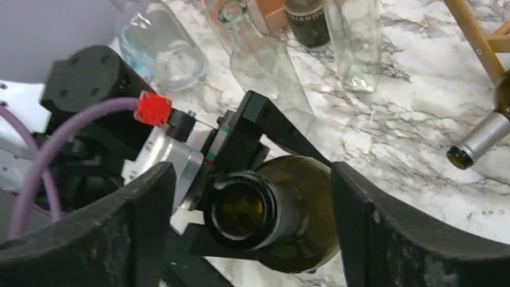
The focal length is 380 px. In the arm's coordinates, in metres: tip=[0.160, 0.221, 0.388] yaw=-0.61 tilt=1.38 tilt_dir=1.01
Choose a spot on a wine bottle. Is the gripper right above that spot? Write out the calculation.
Wine bottle: pixel (269, 207)
Going straight down, the gripper lands at: (254, 170)
Error right in the image ≈ 0.005 m
Error up in the image ≈ -0.015 m
Image right, in the arm's axes = (cos(yaw), sin(yaw)) = (cos(-0.61), sin(-0.61)) = (0.820, -0.573)
Image up, in the arm's axes = (-sin(yaw), cos(yaw)) = (0.573, 0.820)
Move = error right · image right + error up · image up = 0.005 · (0.820, -0.573) + (-0.015) · (0.573, 0.820) = (-0.004, -0.015) m
Target = tip + move = (0.160, 0.221) + (-0.004, -0.015) = (0.156, 0.206) m
Distance to move = √((-0.004)² + (-0.015)²) = 0.016 m
Lined up (within 0.02 m)? 0.016 < 0.02, so yes
